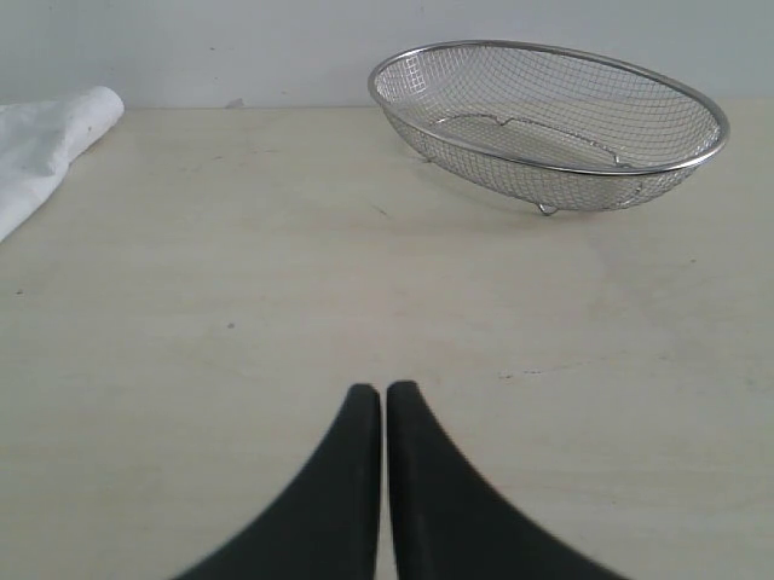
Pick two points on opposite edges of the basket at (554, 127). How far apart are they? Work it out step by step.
True size ≈ 28.4 cm
Opposite edges: (370, 91), (703, 162)
Size in pixels = sqrt((703 - 370)^2 + (162 - 91)^2) = 340 px
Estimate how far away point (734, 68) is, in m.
0.64
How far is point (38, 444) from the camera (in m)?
0.32
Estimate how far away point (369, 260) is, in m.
0.44
